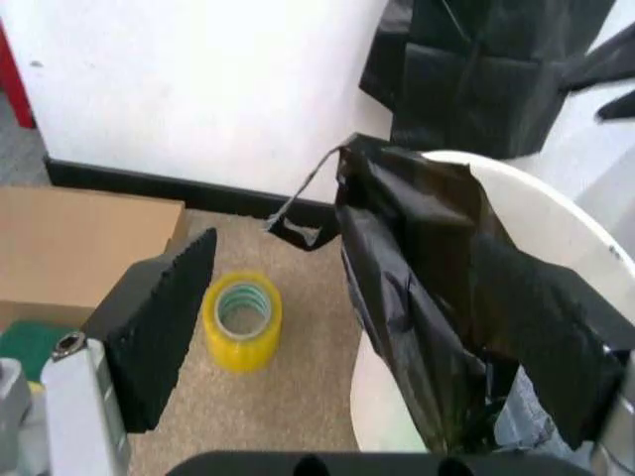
Query: Judging by the image, how wide do you think the yellow tape roll at (239, 352) is? [inches]
Result: I'd estimate 4.5 in.
Query: distance from camera to the wrinkled garbage bag at (411, 248)? [inches]
Result: Maybe 10.4 in.
